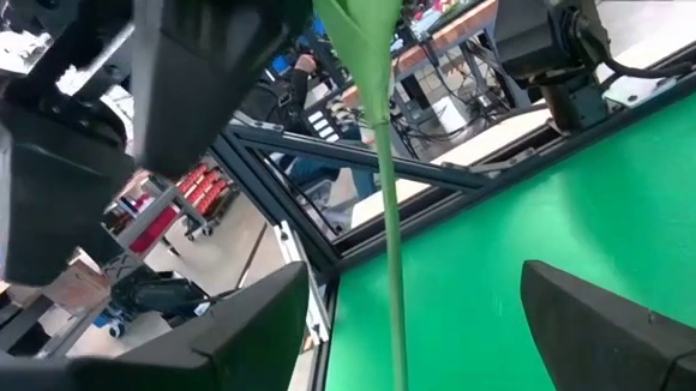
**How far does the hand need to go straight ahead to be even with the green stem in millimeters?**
~40 mm

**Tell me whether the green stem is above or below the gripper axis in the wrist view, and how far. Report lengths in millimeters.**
up: 35 mm

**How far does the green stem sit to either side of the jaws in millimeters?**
left: 9 mm

